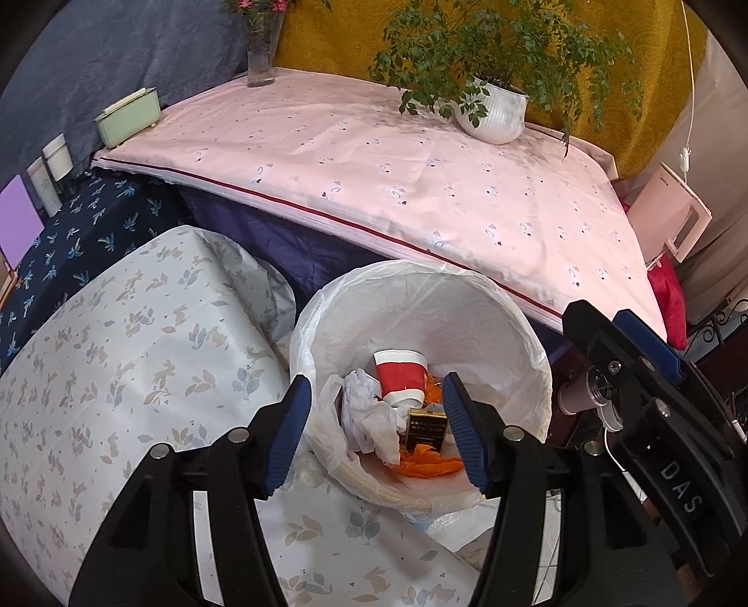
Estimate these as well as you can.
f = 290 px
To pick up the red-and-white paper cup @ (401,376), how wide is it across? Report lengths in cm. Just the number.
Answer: 7.4
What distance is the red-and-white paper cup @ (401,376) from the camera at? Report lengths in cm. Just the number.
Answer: 40.7
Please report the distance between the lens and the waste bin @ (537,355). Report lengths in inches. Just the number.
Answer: 10.3
